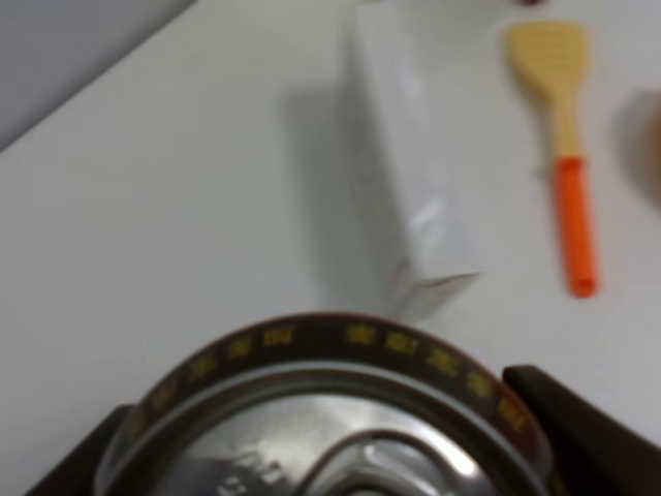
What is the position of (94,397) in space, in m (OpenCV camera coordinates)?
(-0.129, 0.084, 0.348)

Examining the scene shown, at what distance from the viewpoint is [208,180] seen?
1.275 feet

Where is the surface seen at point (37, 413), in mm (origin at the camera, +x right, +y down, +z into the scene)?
(-160, 93, 348)

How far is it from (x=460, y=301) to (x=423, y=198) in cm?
9.1

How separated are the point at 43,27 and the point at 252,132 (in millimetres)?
140

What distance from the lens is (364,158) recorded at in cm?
33.4

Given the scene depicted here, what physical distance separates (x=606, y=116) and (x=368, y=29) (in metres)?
0.165

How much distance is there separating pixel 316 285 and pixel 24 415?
0.575ft

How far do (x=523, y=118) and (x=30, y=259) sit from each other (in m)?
0.308

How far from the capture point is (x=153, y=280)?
0.369 metres

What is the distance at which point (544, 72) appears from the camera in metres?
0.376

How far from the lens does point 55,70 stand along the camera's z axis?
41.5 cm

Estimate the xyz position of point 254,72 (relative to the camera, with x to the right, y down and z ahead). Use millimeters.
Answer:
(-49, -112, 413)

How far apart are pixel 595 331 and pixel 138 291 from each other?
25.4 cm

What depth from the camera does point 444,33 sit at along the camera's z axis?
40.7cm

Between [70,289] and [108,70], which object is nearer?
[70,289]

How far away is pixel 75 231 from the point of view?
0.385 metres

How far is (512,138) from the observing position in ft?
1.234

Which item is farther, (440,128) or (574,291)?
(440,128)

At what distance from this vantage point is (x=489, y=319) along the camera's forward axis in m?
0.340
